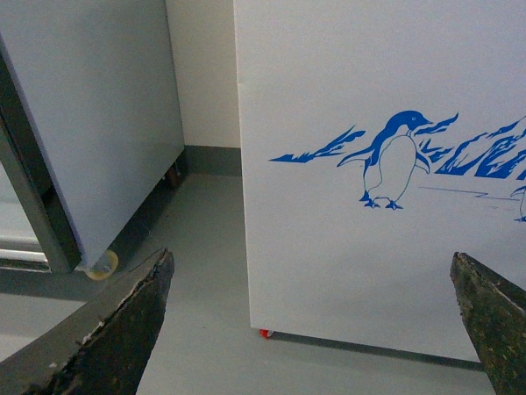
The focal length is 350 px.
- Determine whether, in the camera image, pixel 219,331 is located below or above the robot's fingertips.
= below
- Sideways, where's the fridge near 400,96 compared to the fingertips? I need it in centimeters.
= 12 right
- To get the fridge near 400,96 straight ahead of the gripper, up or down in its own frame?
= down
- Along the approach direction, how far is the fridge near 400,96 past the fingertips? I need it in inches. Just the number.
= 11
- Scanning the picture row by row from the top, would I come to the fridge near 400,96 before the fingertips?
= yes
